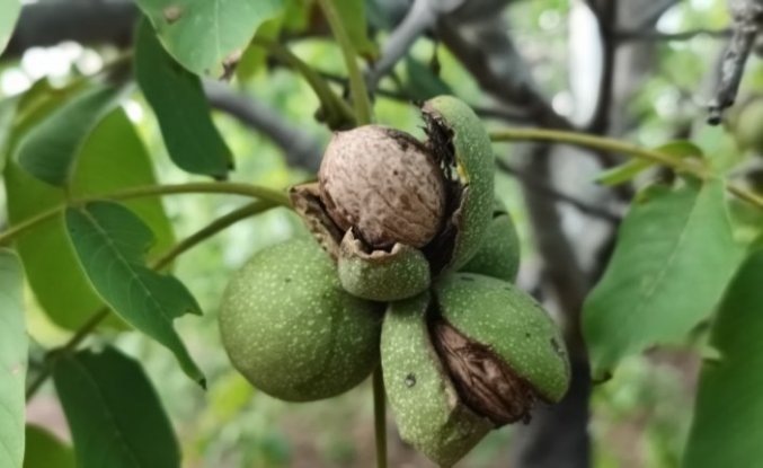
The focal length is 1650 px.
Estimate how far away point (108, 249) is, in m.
0.415
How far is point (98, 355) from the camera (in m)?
0.470
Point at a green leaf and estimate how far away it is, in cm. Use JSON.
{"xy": [54, 237], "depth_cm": 50.6}
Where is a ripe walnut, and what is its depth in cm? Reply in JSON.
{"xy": [382, 186], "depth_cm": 38.5}
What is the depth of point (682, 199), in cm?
46.9
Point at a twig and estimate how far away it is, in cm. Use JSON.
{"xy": [157, 266], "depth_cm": 45.2}
